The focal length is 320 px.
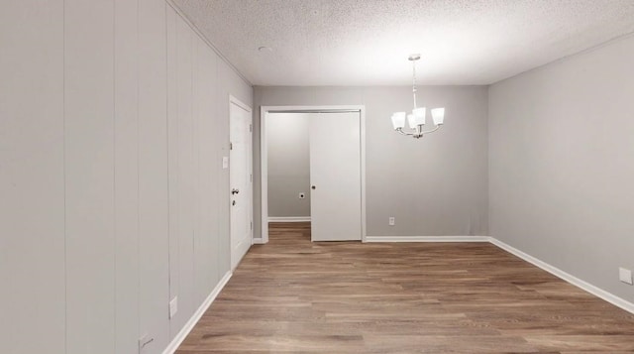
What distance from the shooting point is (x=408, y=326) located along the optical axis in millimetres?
2549

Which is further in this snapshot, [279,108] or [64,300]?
[279,108]

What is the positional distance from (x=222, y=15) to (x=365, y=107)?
3.01 m

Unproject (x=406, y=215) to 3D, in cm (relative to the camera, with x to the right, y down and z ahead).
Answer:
(145, 62, 515)

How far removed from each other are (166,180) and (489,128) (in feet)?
15.7

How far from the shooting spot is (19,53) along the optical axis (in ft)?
3.47

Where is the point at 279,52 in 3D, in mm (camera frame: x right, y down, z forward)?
(-384, -1289, 3293)

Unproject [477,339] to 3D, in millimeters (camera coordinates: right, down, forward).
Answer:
(1193, 1204, 2363)

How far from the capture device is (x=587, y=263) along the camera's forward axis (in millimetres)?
3268

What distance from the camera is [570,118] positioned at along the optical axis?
347 cm

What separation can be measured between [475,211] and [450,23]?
341cm

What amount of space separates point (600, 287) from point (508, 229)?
156 cm

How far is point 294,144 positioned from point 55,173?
5.81 metres

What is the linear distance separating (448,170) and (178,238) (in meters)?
4.20

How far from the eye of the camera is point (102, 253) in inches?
58.5

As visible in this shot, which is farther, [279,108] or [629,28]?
[279,108]

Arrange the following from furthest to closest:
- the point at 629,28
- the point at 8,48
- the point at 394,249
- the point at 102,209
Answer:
1. the point at 394,249
2. the point at 629,28
3. the point at 102,209
4. the point at 8,48

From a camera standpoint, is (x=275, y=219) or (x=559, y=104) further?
(x=275, y=219)

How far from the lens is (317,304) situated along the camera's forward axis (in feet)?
9.68

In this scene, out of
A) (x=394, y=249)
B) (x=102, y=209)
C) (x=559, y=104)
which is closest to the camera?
(x=102, y=209)

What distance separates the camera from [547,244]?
385cm

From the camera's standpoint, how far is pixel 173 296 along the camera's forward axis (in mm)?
2244

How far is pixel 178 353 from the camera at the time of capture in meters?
2.20
